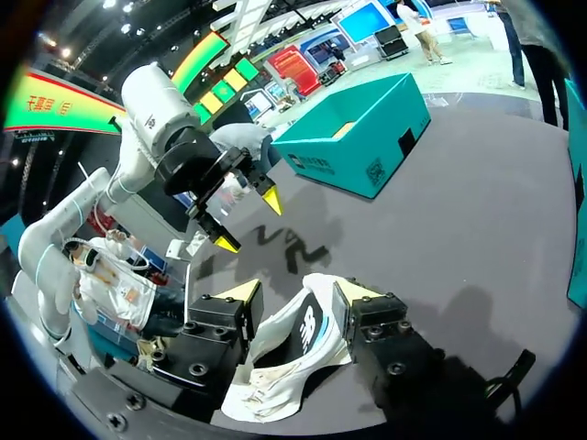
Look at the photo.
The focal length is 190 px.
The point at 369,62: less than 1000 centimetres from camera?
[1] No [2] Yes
2
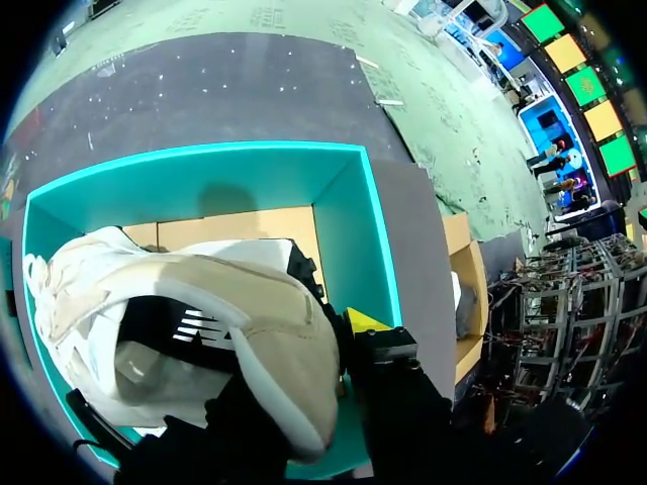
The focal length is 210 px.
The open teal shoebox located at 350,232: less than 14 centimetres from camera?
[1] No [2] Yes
1
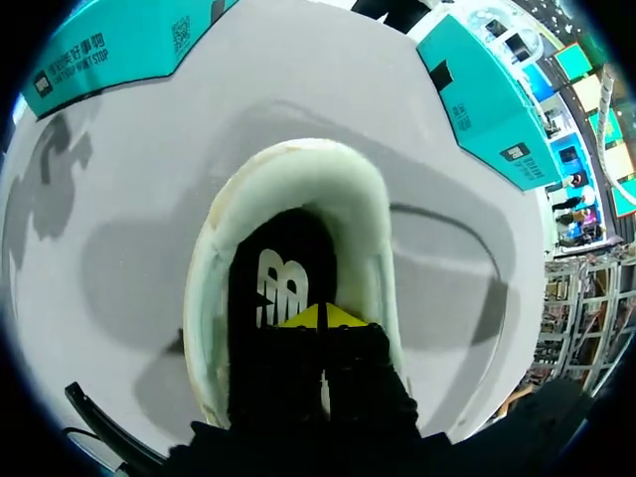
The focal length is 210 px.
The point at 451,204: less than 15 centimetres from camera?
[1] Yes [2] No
2
